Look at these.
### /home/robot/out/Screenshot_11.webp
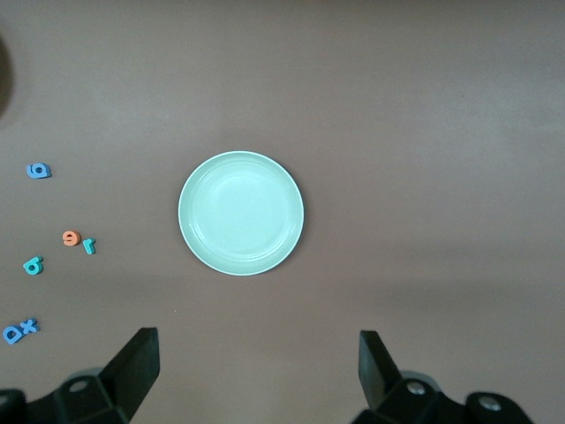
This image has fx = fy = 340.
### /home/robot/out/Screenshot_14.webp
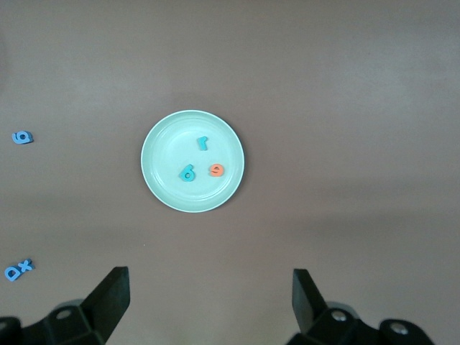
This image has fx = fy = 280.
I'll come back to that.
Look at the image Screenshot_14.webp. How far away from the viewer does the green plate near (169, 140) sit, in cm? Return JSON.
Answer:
{"value_cm": 54.5}
